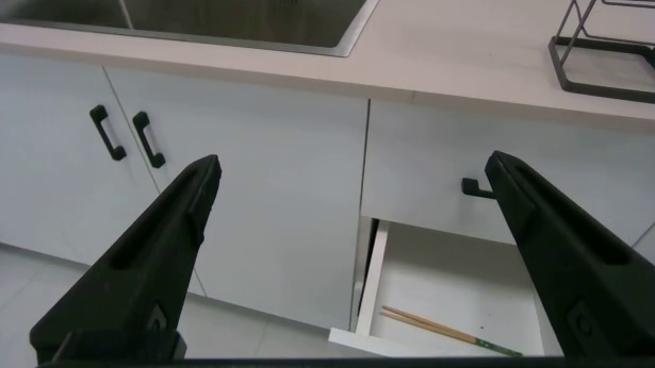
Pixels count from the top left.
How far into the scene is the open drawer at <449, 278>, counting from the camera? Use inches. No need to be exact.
27 inches

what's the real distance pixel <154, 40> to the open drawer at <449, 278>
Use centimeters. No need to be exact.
66 centimeters

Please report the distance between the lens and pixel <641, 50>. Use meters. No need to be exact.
0.46 meters

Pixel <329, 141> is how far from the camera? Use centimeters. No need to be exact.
49 centimeters

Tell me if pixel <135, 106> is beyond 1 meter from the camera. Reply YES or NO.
NO

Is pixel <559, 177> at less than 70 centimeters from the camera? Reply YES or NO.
YES

